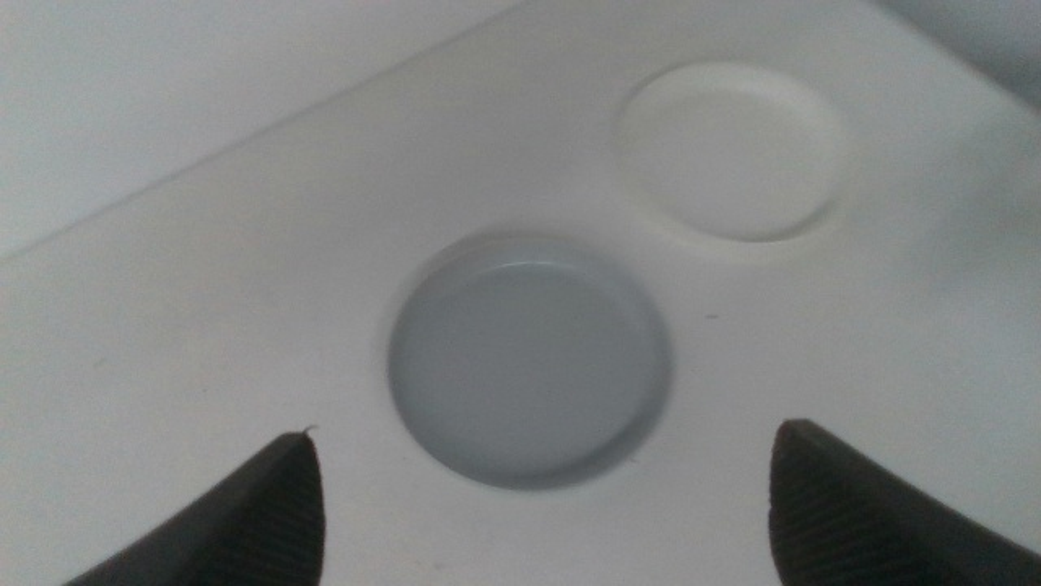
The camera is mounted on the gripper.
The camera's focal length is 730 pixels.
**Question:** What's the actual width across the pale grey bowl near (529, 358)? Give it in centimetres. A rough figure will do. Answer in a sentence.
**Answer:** The pale grey bowl near (529, 358) is roughly 19 centimetres across.

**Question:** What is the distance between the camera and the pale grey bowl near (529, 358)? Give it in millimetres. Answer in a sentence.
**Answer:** From the viewpoint of this photo, the pale grey bowl near (529, 358) is 501 millimetres away.

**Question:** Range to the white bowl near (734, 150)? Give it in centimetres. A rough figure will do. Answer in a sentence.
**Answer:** The camera is separated from the white bowl near (734, 150) by 61 centimetres.

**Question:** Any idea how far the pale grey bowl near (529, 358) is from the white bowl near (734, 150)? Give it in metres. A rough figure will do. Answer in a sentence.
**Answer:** From the pale grey bowl near (529, 358) to the white bowl near (734, 150) it is 0.26 metres.

